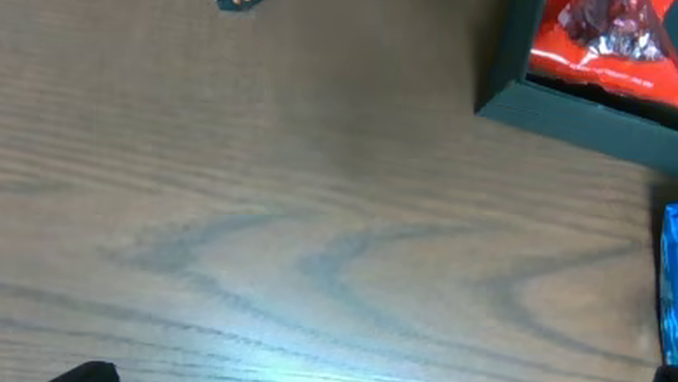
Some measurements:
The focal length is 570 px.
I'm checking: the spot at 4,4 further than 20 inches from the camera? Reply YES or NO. NO.
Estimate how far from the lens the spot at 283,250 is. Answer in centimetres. 34.9 centimetres.
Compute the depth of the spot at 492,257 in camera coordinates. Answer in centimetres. 34.8 centimetres.
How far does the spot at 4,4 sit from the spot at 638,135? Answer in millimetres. 379 millimetres.
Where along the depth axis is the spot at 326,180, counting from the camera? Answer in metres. 0.352 metres.
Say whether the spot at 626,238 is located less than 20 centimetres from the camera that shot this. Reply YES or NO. NO.
